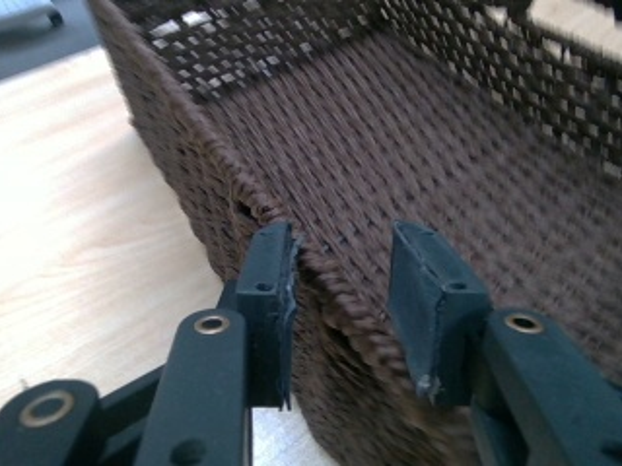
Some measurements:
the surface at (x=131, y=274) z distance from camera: 24.7 cm
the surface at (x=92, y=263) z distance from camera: 25.2 cm
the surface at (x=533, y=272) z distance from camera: 24.2 cm
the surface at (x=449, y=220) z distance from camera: 26.4 cm
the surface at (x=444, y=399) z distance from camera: 7.9 cm
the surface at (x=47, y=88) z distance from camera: 36.6 cm
